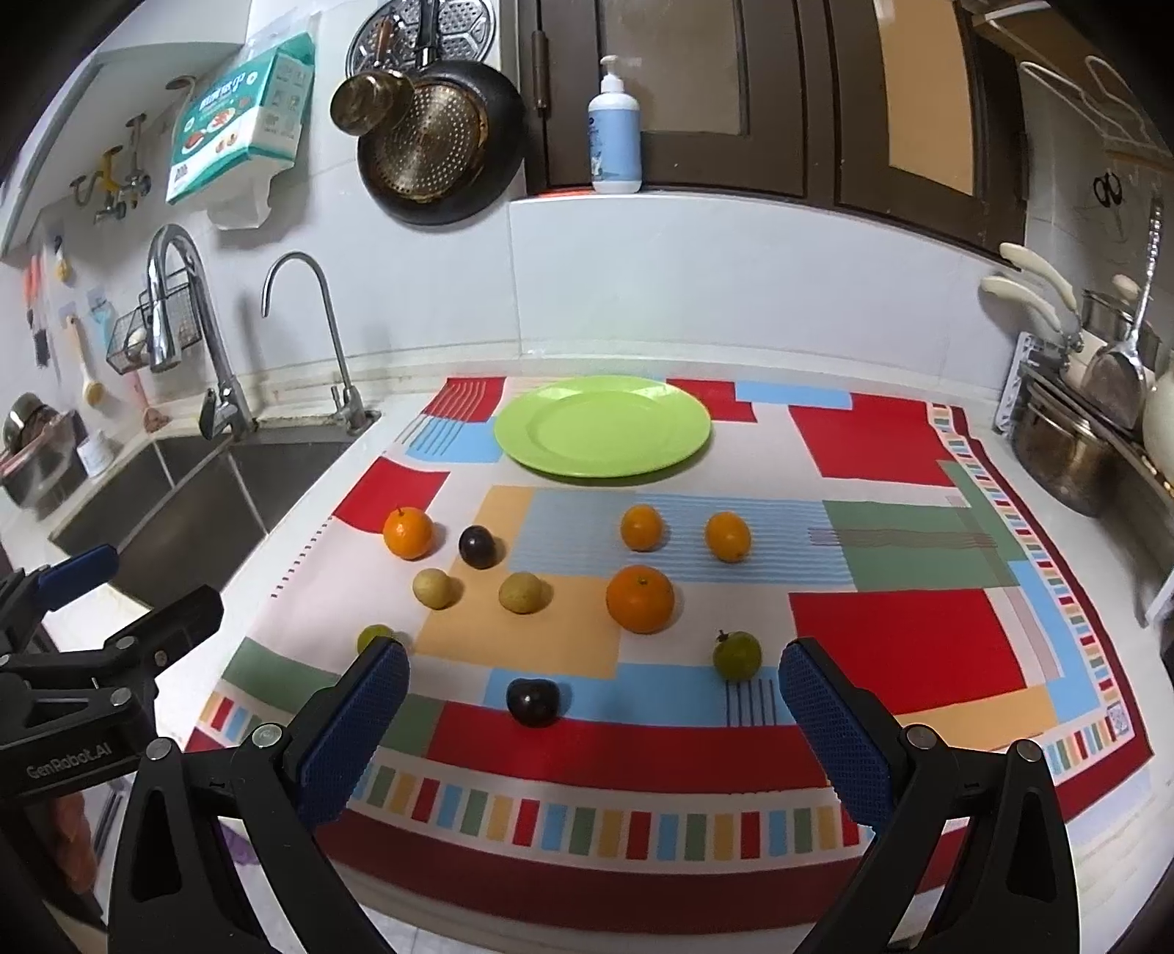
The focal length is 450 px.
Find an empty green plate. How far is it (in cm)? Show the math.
Position in the image: (604, 426)
Edges: (493, 427), (712, 427)
Size in the image = 712 - 493 = 219 px
Actual size ≈ 22.0 cm
Depth = focal length · actual size / size in the image = 450 · 22.0 / 219 = 45.2 cm
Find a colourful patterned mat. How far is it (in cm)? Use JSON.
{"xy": [903, 646], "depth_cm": 23.7}
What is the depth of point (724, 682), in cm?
23.5
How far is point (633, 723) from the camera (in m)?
0.219
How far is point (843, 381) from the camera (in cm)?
50.0
